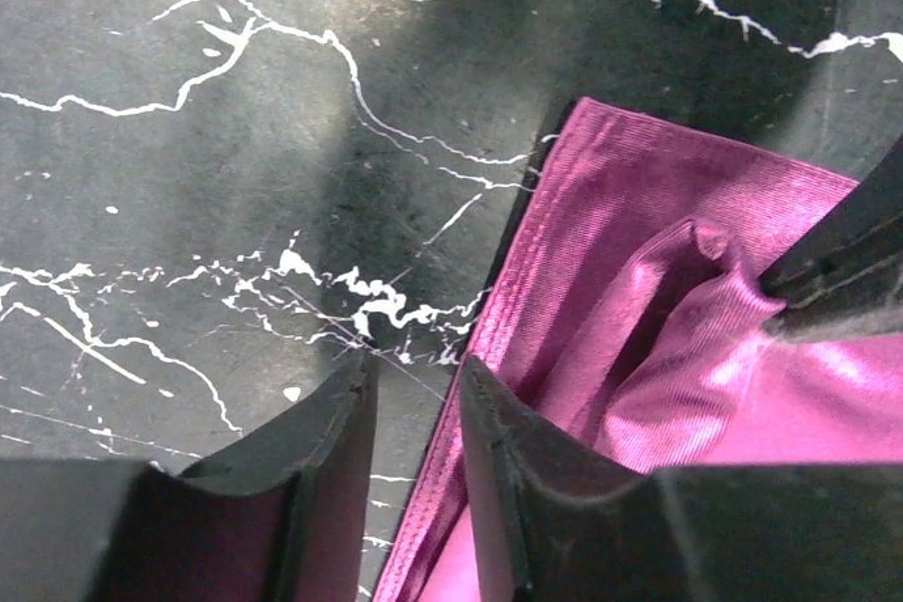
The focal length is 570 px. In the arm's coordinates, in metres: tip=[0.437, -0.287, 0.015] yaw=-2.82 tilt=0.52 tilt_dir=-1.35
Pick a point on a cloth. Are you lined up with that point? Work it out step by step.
Cloth: pixel (620, 339)
Spot straight below the gripper: (415, 358)
Offset right in the picture ≈ 0.051 m
Offset up in the picture ≈ 0.009 m
Picture right, in the arm's axes = (cos(yaw), sin(yaw)) = (cos(-2.82), sin(-2.82)) = (-0.949, -0.316)
Picture up, in the arm's axes = (-sin(yaw), cos(yaw)) = (0.316, -0.949)
Move = offset right * picture right + offset up * picture up = 0.051 * (-0.949, -0.316) + 0.009 * (0.316, -0.949) = (-0.046, -0.025) m
Target = tip + move = (0.437, -0.287) + (-0.046, -0.025) = (0.391, -0.312) m
Distance to move = sqrt((-0.046)^2 + (-0.025)^2) = 0.052 m
Lined up (within 0.02 m)? 0.052 >= 0.02, so no
